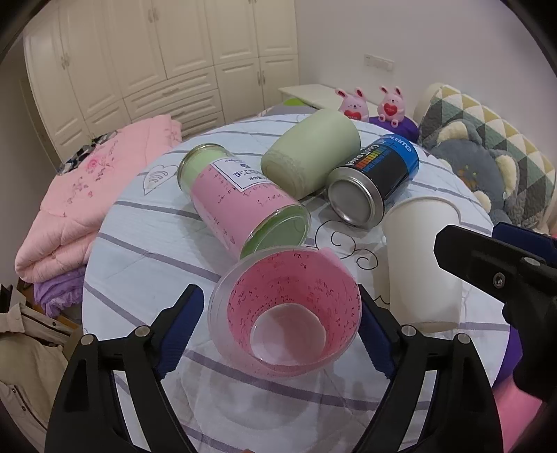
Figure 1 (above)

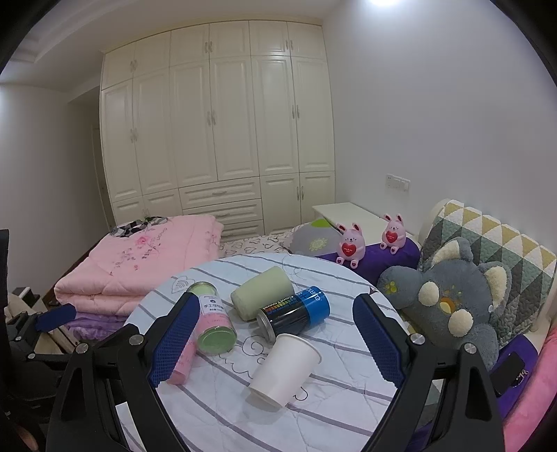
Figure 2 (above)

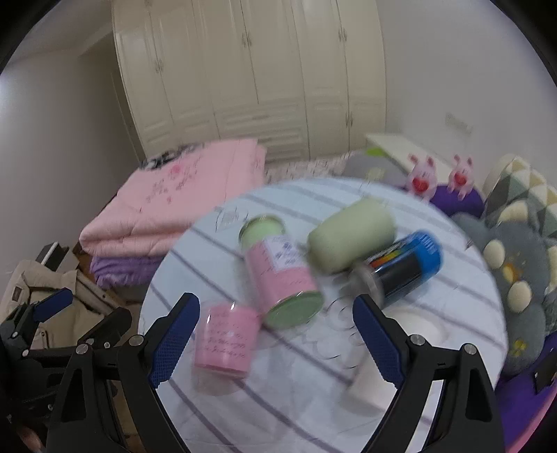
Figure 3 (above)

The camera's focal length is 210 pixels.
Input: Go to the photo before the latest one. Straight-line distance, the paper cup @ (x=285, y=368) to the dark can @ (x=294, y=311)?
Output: 10.7 cm
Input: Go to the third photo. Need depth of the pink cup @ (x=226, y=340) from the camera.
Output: 17.4 cm
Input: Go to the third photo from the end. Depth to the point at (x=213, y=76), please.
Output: 140.7 cm
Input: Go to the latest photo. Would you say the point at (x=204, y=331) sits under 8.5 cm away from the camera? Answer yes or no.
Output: no
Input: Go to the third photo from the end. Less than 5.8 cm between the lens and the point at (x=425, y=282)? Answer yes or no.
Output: no
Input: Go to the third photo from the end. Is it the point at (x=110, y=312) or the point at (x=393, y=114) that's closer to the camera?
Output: the point at (x=110, y=312)
